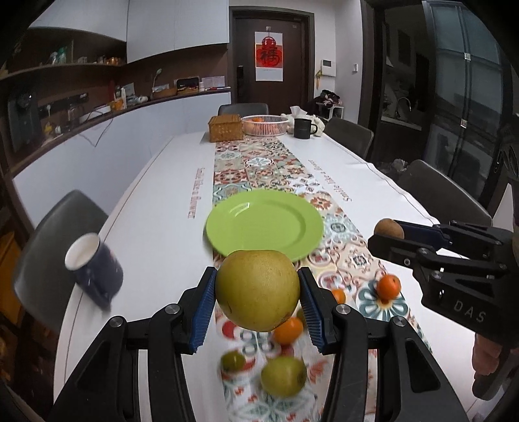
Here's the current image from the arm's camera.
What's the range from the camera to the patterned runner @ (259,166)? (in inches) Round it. Roughly 24 in.
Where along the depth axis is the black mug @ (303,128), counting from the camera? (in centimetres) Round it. 85 cm from the camera.
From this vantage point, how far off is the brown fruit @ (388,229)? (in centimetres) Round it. It's 13 cm away.
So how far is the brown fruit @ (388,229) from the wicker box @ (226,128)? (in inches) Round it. Just about 33 in.
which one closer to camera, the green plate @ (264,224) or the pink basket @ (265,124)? Going with the green plate.
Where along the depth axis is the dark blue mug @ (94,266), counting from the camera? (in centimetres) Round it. Estimated at 21 cm.
